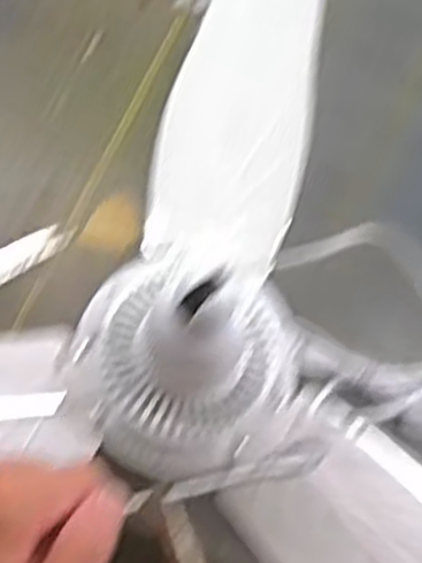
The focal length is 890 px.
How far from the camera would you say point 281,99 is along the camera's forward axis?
0.772 meters

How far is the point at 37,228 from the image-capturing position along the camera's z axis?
734mm

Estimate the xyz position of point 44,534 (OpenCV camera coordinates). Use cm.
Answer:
(-6.8, 10.3, 36.3)

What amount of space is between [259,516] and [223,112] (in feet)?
1.069

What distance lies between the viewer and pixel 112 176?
2.482ft

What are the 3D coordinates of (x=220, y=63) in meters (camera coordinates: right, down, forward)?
(0.007, -0.186, 0.761)

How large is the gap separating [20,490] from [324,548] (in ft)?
1.165

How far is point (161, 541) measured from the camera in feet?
1.274

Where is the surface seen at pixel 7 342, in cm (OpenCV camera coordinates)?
(-16.0, 4.8, 69.1)

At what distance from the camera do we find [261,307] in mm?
669

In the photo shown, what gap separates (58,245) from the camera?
28.89 inches

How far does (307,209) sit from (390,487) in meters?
0.238

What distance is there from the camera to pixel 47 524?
36.4 cm

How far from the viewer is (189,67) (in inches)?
29.74

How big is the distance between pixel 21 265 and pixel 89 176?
98mm

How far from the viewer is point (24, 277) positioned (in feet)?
2.372

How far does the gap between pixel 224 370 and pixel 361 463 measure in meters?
0.128
